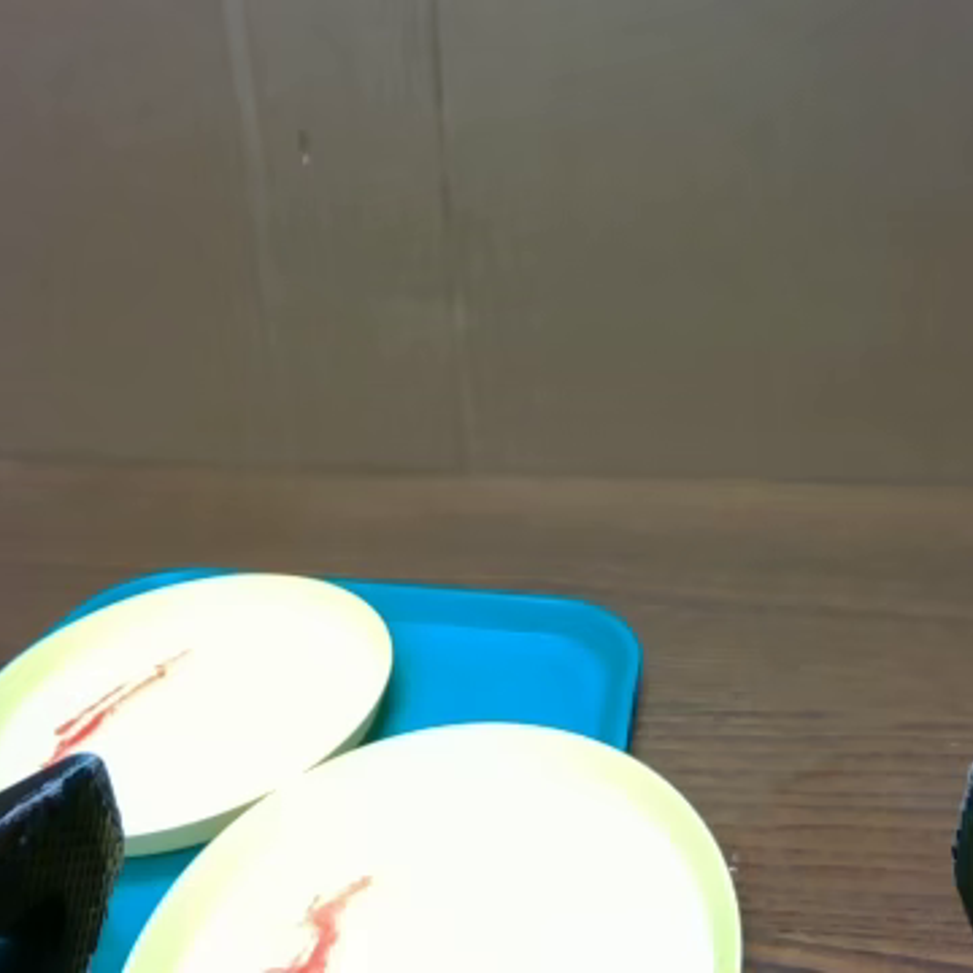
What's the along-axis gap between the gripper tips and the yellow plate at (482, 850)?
6.2 inches
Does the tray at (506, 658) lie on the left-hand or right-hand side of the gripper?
left
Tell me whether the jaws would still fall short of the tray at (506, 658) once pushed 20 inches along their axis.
no
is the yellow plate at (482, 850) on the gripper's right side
no
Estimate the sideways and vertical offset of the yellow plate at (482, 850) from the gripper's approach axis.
left by 0.7 inches, then down by 6.9 inches
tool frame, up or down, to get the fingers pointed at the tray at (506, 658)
down
